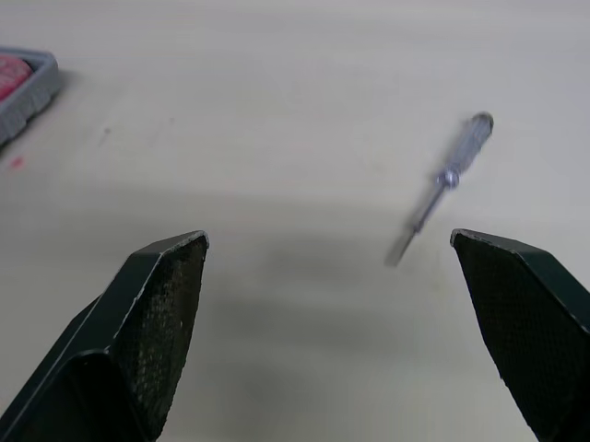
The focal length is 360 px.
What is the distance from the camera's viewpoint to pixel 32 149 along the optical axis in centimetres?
20.9

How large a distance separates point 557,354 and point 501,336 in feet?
0.052

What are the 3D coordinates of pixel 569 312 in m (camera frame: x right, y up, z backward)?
(0.046, -0.015, -0.059)

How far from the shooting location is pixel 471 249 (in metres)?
0.092

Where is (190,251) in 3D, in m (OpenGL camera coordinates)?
(-0.025, -0.008, -0.087)

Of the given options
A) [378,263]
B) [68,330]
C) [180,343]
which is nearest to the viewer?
[68,330]

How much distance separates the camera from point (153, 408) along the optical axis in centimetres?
6.5

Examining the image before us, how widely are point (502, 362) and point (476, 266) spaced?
0.90 inches

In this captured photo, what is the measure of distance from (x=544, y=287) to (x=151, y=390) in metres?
0.073

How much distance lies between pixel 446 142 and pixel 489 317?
157 millimetres

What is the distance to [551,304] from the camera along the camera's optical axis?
63 mm

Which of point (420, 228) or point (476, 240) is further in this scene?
point (420, 228)

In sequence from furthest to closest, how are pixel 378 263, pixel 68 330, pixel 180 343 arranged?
pixel 378 263 > pixel 180 343 > pixel 68 330

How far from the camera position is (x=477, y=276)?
8.9cm

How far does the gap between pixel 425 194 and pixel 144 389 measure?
6.50 inches

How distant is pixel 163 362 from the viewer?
7.0 centimetres

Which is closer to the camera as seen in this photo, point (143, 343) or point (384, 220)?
point (143, 343)

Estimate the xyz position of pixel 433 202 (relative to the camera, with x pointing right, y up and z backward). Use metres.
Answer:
(0.072, 0.010, -0.187)

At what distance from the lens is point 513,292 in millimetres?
73

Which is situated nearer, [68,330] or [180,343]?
[68,330]

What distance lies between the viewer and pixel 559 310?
0.061 meters

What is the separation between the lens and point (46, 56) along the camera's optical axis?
242mm

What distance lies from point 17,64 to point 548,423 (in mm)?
312
